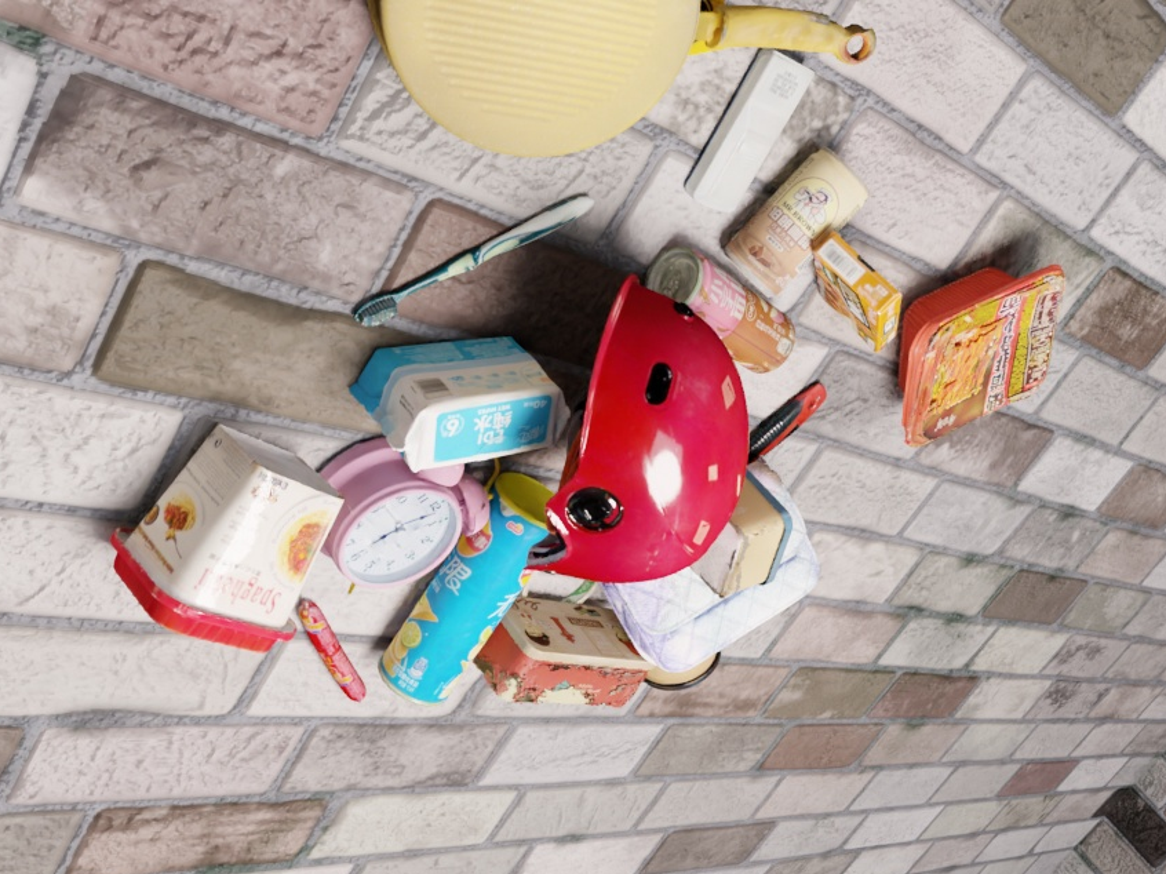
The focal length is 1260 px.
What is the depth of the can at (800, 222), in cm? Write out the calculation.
Opposite edges: (853, 173), (751, 283)
Real span across the view ≈ 12.1 cm
Span in pixels = √((853 - 751)² + (283 - 173)²) = 150 px
Depth = focal length · real span / span in pixels = 1260 · 12.1 / 150 = 101.6 cm
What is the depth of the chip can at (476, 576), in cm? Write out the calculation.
Opposite edges: (541, 484), (404, 696)
Real span across the view ≈ 21.6 cm
Span in pixels = √((541 - 404)² + (696 - 484)²) = 252 px
Depth = focal length · real span / span in pixels = 1260 · 21.6 / 252 = 108.0 cm
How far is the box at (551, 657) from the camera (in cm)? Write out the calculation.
Opposite edges: (479, 651), (650, 669)
Real span across the view ≈ 16.0 cm
Span in pixels = √((650 - 479)² + (669 - 651)²) = 172 px
Depth = focal length · real span / span in pixels = 1260 · 16.0 / 172 = 117.2 cm
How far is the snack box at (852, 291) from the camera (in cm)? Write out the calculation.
Opposite edges: (814, 246), (896, 331)
Real span across the view ≈ 9.8 cm
Span in pixels = √((896 - 814)² + (331 - 246)²) = 118 px
Depth = focal length · real span / span in pixels = 1260 · 9.8 / 118 = 104.6 cm
